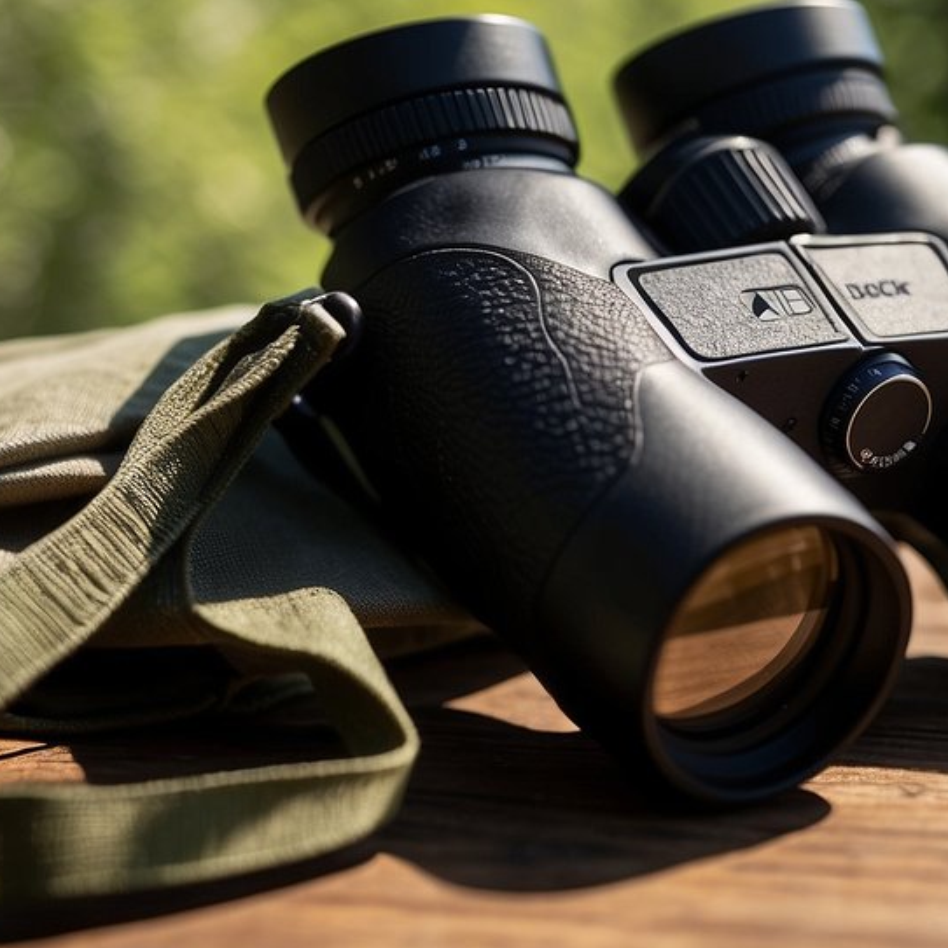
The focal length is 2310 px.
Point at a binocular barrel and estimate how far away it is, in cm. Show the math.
Location: (574, 424)
Edge pixels: (331, 48), (803, 773)
Span in the image = sqrt((803 - 331)**2 + (773 - 48)**2) = 865 px
Actual span ~ 12.7 cm
Depth = focal length * actual span / span in the image = 2310 * 12.7 / 865 = 33.9 cm
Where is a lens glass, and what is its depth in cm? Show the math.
Location: (745, 627)
Edge pixels: (665, 721), (826, 534)
Span in the image = sqrt((826 - 665)**2 + (721 - 534)**2) = 247 px
Actual span ~ 3.5 cm
Depth = focal length * actual span / span in the image = 2310 * 3.5 / 247 = 32.7 cm
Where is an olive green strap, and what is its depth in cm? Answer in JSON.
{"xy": [41, 628], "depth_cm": 31.7}
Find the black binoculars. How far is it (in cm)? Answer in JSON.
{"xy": [768, 396], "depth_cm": 36.7}
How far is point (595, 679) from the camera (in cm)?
31.6
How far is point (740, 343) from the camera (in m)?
0.362
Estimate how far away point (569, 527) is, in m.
0.323
